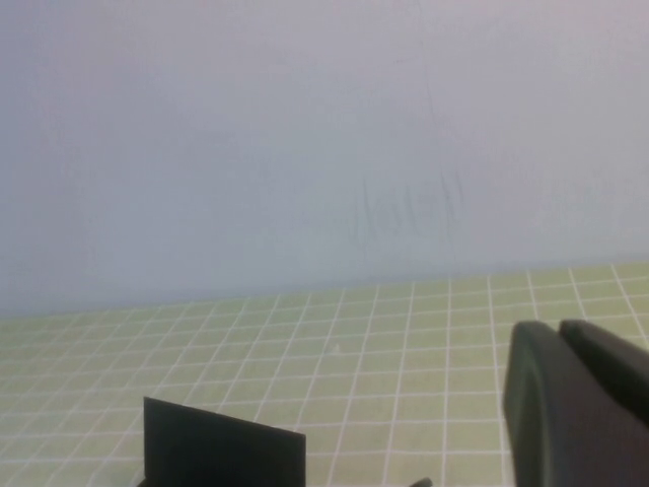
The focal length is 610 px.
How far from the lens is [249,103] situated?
2.501 feet

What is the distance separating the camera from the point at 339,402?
64.4cm

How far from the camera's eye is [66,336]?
94.4cm

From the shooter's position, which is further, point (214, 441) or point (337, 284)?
point (337, 284)

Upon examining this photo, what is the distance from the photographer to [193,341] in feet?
2.755

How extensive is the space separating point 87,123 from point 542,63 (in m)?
0.572

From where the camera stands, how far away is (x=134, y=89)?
31.07 inches

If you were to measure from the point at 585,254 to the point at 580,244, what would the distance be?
0.015m

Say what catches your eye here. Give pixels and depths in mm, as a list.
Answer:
- open lid (222, 443): 473 mm

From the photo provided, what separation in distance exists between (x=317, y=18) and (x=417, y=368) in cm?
40.9

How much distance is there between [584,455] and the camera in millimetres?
50

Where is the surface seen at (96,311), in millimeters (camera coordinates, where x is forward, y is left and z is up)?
(998, 364, -89)

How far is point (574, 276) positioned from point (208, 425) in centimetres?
50.9

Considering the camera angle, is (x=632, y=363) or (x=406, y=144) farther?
(x=406, y=144)

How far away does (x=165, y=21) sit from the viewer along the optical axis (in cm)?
74.6

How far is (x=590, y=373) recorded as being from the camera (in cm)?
8.6

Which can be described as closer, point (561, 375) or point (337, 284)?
point (561, 375)

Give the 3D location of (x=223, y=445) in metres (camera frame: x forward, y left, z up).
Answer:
(0.473, 0.076, -0.145)
